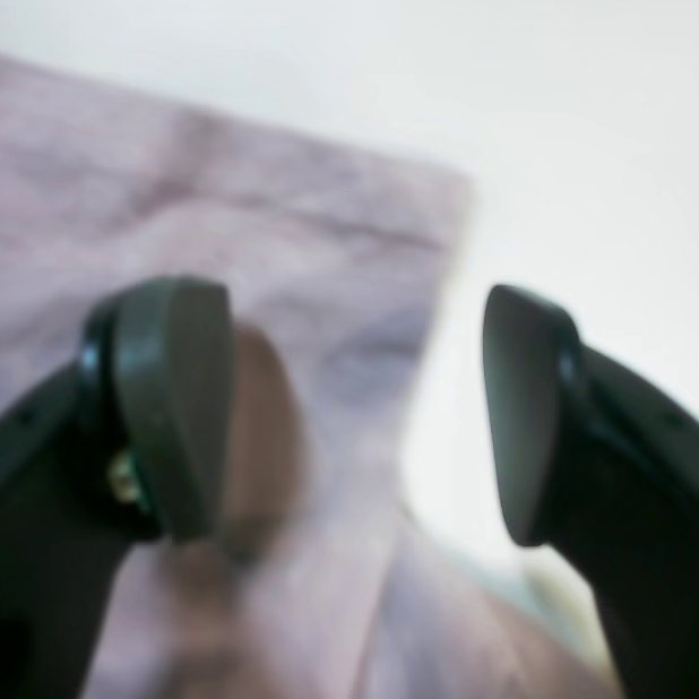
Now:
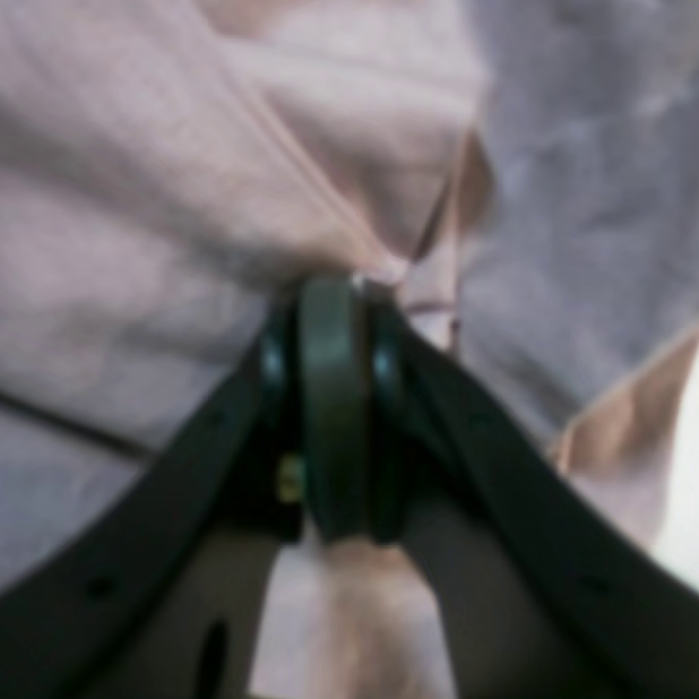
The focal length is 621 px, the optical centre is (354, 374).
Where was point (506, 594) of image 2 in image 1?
on the gripper
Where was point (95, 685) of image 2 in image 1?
on the gripper
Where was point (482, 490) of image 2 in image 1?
on the gripper
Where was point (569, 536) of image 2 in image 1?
on the gripper
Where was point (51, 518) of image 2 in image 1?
out of view
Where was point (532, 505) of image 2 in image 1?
on the gripper
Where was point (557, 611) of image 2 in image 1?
on the gripper
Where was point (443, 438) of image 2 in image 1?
on the gripper
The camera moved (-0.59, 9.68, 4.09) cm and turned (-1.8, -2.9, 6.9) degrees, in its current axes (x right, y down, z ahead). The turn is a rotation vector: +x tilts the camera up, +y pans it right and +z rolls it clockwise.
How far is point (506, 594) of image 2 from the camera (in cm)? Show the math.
Same point in image 1: it moves with the camera, so can't triangulate
Depth by eye ~ 6.7 cm
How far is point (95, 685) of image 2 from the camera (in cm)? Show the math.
Same point in image 1: it moves with the camera, so can't triangulate
Depth by eye ~ 4.9 cm
